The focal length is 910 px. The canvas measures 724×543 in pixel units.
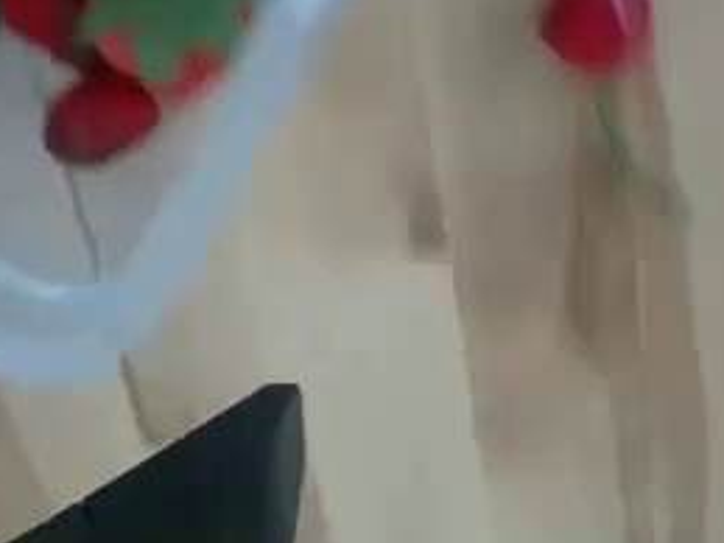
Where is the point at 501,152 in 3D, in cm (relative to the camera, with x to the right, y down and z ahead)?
(3.2, -2.7, 20.6)

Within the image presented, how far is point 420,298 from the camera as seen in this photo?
22.2 cm

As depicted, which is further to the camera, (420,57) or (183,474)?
(420,57)

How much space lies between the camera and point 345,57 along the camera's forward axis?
0.665ft

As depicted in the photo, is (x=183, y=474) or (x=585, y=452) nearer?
(x=183, y=474)

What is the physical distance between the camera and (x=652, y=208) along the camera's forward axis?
206mm

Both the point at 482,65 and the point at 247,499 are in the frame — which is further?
the point at 482,65

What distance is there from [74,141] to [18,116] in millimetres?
39

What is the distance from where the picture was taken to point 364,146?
21.0 cm

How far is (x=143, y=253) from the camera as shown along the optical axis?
0.227m

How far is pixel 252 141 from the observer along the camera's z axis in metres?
0.213

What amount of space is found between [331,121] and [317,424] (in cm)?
8.0

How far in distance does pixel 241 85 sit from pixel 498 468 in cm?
11.7

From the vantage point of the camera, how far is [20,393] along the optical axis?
24.7 centimetres

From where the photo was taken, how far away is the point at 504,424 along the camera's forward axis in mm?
233

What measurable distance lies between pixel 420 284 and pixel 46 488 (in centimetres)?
12.0

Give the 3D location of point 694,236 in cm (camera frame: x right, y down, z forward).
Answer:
(7.9, -0.8, 20.7)

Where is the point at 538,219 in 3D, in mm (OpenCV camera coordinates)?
(42, -12, 211)

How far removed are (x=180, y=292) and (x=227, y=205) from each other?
1.04 inches

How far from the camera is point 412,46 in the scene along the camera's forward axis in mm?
200

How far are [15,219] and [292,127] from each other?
7.2 centimetres
